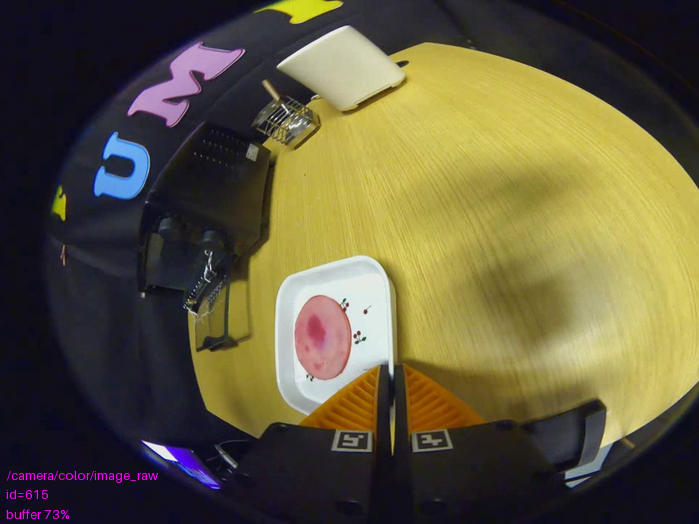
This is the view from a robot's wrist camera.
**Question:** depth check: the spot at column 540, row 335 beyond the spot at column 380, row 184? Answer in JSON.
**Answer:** {"value": false}

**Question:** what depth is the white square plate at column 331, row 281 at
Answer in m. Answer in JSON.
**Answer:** {"value_m": 0.227}

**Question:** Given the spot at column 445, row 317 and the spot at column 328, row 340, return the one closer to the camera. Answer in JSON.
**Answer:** {"value": "spot at column 445, row 317"}

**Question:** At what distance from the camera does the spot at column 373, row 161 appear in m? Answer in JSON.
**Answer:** {"value_m": 0.244}

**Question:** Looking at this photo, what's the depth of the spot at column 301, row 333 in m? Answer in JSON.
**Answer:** {"value_m": 0.234}

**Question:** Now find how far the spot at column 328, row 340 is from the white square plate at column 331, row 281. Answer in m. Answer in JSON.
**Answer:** {"value_m": 0.063}

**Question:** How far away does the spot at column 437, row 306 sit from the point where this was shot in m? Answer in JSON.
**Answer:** {"value_m": 0.163}

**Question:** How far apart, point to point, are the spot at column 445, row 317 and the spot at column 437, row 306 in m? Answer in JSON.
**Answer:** {"value_m": 0.011}

